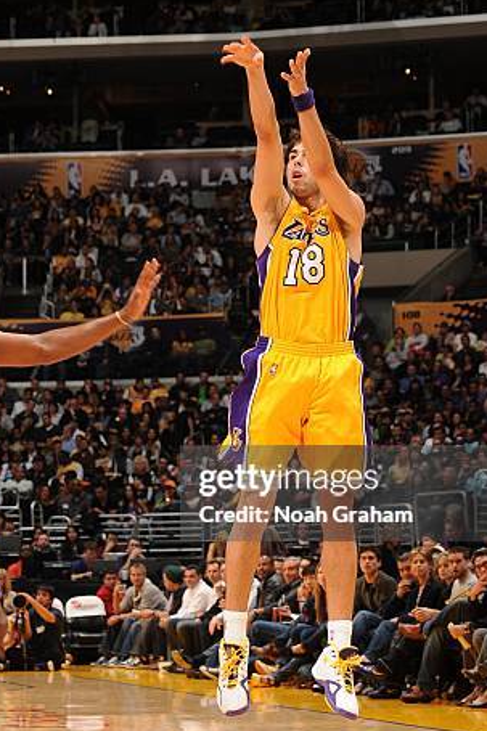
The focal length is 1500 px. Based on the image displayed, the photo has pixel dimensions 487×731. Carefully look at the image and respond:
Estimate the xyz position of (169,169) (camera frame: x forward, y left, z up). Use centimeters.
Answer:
(3629, 179, 474)

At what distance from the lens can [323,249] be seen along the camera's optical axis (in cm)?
731

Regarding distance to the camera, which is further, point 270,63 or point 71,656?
point 270,63

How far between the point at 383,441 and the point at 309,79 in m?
17.6

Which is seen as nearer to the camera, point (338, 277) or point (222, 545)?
point (338, 277)

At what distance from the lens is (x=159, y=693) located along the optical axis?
54.3ft

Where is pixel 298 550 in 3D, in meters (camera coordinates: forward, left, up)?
(19.42, -0.70, -2.38)

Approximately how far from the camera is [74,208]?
3499 centimetres

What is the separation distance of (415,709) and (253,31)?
2429 centimetres

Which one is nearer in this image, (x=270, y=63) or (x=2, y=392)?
(x=2, y=392)

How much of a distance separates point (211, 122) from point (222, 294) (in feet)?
33.6

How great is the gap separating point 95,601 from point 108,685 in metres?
3.39

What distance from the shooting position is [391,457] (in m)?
19.8

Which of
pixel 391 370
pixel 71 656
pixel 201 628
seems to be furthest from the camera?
pixel 391 370

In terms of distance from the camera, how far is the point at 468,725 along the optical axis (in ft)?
41.8

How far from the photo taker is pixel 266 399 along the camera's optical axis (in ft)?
23.7

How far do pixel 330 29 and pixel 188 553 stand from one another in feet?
54.4

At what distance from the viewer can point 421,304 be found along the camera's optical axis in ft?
97.9

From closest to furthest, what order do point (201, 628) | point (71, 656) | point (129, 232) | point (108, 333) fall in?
point (108, 333), point (201, 628), point (71, 656), point (129, 232)

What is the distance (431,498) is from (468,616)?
4.82 m

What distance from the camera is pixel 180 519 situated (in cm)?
2285

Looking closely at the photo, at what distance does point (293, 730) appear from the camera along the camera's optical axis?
41.6ft

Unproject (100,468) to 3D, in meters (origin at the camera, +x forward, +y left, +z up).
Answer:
(25.71, 2.44, -1.75)
